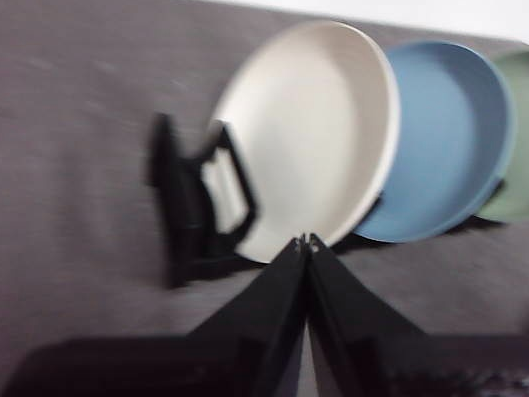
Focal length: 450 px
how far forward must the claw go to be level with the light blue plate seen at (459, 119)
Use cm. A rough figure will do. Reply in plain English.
For the fingertips to be even with the light blue plate seen at (459, 119), the arm must advance 29 centimetres.
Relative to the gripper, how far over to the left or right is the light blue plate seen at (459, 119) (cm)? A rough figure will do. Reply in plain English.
The left-right offset of the light blue plate seen at (459, 119) with respect to the end effector is 14 centimetres right.
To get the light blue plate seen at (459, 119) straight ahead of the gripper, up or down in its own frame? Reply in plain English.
To aim directly at the light blue plate seen at (459, 119), the end effector must shift, in its own frame, down.
